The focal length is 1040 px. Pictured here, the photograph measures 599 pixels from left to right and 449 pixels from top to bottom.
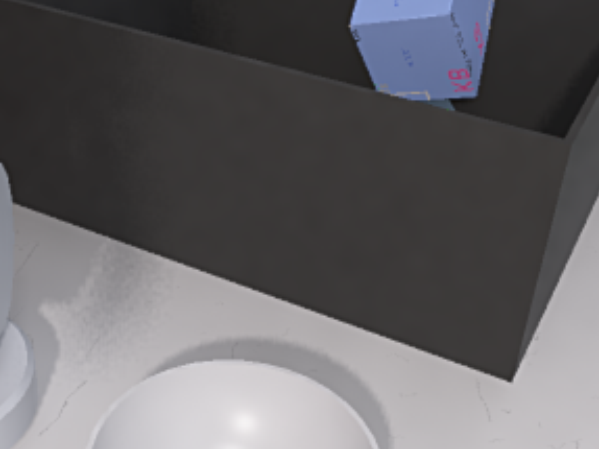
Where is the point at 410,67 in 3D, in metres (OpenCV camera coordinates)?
(0.074, -0.106, 0.722)

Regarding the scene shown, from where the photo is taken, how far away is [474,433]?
2.040ft

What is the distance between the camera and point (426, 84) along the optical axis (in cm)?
73.2

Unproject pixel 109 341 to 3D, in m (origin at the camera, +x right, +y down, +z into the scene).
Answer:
(-0.122, 0.075, 0.661)

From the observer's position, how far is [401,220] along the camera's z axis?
0.630 metres

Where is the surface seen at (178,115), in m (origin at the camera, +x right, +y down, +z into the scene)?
(-0.077, -0.069, 0.661)

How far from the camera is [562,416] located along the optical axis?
0.639 metres

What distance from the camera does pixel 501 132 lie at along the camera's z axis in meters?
0.572

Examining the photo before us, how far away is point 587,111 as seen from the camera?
1.933ft

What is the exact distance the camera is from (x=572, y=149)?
570 mm

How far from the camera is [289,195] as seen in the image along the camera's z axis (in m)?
0.656

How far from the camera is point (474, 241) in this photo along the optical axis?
2.019 ft
